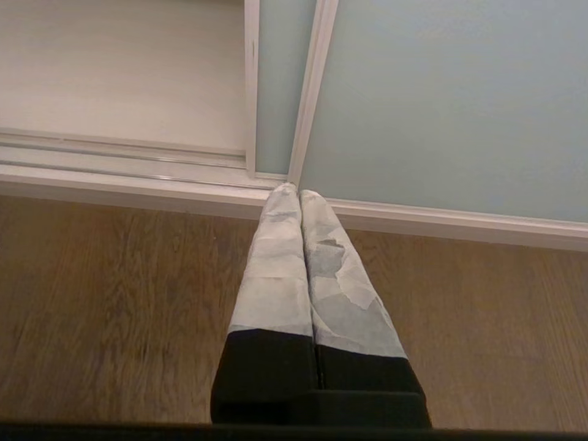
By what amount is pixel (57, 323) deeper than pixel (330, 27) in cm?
23.9

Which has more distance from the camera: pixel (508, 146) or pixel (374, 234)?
pixel (374, 234)

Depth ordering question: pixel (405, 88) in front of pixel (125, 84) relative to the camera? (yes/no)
yes

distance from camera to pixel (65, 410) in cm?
58.4

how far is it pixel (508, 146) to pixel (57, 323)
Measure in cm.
75.0

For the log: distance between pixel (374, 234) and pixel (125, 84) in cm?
57.9

